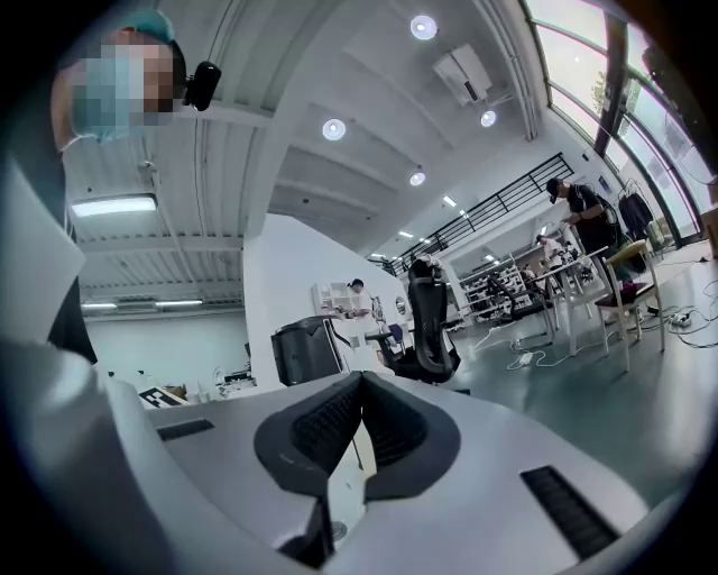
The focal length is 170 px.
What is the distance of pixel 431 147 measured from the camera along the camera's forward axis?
475.2 cm

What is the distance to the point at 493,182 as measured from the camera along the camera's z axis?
437.6 centimetres

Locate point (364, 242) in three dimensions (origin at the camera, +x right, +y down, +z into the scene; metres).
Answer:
(0.076, -2.428, 8.580)

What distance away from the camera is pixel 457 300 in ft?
18.164

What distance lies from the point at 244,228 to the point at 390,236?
6.650m

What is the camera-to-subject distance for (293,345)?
1609 mm

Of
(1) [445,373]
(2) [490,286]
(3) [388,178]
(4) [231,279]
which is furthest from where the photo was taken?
(3) [388,178]

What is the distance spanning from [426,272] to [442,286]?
27.4cm

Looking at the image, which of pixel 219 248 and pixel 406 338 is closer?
pixel 219 248

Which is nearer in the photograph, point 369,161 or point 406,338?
point 406,338

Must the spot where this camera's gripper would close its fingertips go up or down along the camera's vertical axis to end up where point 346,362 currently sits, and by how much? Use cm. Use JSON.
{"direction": "down", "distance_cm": 74.3}

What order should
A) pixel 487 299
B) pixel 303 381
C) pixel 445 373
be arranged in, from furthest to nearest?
pixel 487 299 → pixel 303 381 → pixel 445 373

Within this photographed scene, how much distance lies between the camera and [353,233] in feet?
27.654

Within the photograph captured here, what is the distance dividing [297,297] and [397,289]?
291.2 centimetres

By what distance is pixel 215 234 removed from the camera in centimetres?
205.0

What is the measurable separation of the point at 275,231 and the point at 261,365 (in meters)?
2.648

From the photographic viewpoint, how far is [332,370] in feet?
5.264

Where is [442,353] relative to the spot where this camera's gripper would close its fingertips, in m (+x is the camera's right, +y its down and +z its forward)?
(0.545, 0.380, 0.933)

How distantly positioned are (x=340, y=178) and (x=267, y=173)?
5071mm

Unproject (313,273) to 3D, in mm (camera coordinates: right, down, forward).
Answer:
(-1005, -316, 3384)

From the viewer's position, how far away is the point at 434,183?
18.851 feet

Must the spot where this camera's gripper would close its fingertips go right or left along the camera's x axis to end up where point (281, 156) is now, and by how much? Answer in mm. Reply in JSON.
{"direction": "left", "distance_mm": 725}

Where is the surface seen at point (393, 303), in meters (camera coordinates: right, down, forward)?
(0.824, 0.401, 4.494)

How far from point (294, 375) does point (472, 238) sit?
608.8 cm

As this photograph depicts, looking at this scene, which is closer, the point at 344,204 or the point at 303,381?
the point at 303,381

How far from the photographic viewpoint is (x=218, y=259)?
8.573 ft

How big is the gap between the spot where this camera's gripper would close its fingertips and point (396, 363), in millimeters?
1191
